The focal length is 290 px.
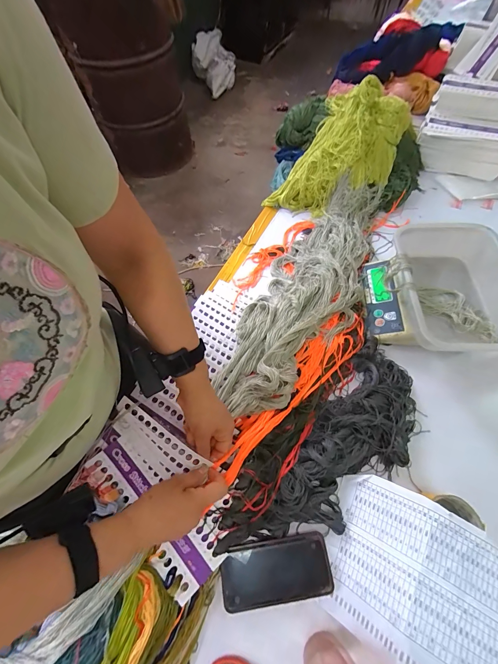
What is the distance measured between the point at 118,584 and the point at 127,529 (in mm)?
118

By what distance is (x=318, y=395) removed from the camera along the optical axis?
1.890 ft

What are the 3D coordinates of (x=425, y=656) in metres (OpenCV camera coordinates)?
(0.218, 0.400, 0.357)

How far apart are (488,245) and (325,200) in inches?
15.17

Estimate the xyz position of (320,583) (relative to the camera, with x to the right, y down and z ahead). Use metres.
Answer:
(0.107, 0.379, 0.436)

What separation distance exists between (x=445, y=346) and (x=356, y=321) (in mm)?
164

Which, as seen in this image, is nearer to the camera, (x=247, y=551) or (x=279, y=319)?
(x=247, y=551)

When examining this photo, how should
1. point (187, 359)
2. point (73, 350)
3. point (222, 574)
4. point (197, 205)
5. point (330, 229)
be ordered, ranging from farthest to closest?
point (197, 205) → point (330, 229) → point (222, 574) → point (187, 359) → point (73, 350)

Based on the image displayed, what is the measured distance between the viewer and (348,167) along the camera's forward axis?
2.385ft

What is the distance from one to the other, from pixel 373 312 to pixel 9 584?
2.189 feet

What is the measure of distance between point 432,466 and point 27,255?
26.73 inches

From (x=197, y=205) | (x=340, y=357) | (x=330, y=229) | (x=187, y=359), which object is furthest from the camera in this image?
(x=197, y=205)

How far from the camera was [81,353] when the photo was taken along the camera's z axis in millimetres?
241

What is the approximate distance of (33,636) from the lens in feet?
1.21

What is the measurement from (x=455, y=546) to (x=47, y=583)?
50.3 cm

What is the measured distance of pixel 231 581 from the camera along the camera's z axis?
1.464 ft

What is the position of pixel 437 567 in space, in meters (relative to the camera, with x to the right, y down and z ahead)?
(0.258, 0.320, 0.395)

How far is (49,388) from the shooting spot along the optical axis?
8.55 inches

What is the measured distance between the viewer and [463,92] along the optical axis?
0.78 meters

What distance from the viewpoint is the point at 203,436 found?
0.43m

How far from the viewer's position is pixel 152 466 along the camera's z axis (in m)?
0.45

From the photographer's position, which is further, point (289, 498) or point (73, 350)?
point (289, 498)
